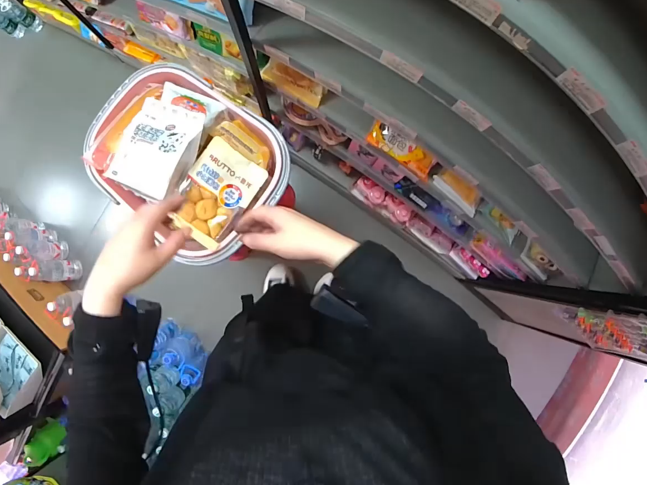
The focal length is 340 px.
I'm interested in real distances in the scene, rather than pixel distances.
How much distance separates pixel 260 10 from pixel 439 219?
752mm

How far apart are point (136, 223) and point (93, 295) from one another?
89 millimetres

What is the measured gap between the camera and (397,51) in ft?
1.303

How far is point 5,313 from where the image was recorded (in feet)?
2.668

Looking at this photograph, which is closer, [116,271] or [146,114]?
[116,271]

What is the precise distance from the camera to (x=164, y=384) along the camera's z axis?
102.6 centimetres

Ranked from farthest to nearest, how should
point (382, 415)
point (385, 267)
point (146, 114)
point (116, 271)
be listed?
point (146, 114) > point (385, 267) > point (116, 271) > point (382, 415)

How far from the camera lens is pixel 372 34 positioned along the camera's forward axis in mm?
397

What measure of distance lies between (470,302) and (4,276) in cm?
200.9

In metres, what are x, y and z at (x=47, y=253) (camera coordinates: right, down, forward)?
(-1.212, 0.090, 1.165)

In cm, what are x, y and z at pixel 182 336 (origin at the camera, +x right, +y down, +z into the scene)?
(-53.8, 39.0, 124.2)

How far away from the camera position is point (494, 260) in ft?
3.077

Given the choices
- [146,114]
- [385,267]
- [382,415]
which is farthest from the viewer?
[146,114]

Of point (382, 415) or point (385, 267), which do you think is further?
point (385, 267)

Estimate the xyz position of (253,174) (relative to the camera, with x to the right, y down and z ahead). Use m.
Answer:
(-0.125, -0.121, 0.594)

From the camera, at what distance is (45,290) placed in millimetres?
1099

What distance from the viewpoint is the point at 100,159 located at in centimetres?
56.3

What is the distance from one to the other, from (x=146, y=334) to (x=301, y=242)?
20.2 centimetres

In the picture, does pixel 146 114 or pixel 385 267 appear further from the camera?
pixel 146 114

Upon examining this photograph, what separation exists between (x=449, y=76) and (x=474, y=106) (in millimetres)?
52

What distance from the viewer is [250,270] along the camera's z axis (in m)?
1.383

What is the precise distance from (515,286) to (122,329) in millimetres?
1106

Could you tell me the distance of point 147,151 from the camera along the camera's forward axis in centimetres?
50.3
